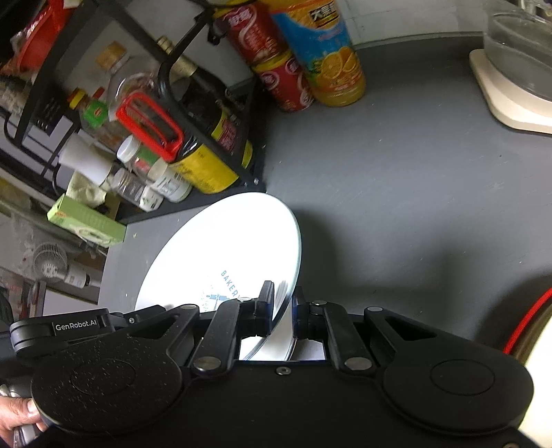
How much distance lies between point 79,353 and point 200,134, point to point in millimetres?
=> approx. 223 mm
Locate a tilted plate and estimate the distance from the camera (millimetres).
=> 220,248, 193 mm
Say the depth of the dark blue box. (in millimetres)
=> not found
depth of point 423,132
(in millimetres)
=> approx. 258 mm
